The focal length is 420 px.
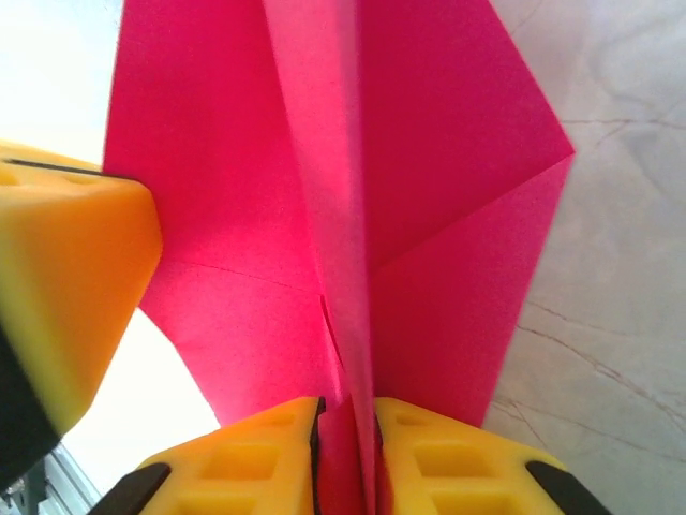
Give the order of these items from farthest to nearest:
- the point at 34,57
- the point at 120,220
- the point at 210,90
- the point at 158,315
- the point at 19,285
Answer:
the point at 34,57, the point at 158,315, the point at 210,90, the point at 120,220, the point at 19,285

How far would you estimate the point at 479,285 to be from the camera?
75mm

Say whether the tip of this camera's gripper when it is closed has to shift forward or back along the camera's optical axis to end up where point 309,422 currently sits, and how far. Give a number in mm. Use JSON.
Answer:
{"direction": "back", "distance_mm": 17}

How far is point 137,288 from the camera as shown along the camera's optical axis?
2.98 inches

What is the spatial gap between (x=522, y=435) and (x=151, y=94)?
4.19 inches

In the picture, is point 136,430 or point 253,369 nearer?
point 253,369

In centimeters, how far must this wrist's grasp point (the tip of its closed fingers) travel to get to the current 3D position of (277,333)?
2.5

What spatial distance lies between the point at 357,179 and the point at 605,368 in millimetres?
52

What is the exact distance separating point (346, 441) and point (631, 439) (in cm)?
4.7

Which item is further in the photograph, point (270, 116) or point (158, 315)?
point (158, 315)

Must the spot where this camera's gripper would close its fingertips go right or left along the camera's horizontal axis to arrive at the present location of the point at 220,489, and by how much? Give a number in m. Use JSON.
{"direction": "left", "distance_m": 0.017}

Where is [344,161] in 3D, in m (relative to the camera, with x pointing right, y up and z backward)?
(0.001, 0.018, -0.079)

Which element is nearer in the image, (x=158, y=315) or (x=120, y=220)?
(x=120, y=220)

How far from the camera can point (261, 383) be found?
0.108 m

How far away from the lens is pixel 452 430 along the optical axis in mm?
72

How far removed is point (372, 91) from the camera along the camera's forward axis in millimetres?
76

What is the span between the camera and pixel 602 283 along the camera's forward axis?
0.063 m

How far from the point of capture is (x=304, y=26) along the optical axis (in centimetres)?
7.6

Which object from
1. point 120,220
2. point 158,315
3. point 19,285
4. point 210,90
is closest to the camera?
point 19,285

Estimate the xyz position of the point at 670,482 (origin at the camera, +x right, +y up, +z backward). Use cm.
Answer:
(5.0, -3.4, -6.3)

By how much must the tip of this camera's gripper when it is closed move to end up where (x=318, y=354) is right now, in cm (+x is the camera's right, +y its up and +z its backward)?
(-0.6, 1.3, -0.4)

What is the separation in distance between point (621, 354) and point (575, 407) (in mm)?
12

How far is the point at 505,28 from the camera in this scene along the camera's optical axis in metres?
0.065

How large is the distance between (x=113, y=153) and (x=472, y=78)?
0.286 ft

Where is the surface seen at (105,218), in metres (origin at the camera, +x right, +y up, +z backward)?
(-0.036, 0.006, -0.065)

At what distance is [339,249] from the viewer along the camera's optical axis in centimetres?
8.3
